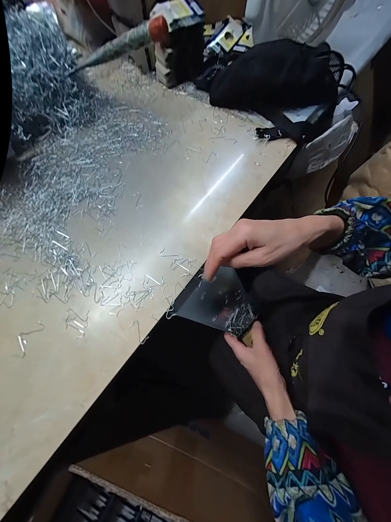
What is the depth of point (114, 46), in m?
0.343
